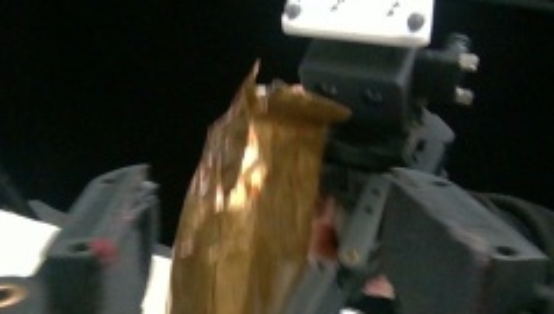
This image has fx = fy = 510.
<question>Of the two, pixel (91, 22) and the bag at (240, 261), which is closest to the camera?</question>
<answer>The bag at (240, 261), by the look of it.</answer>
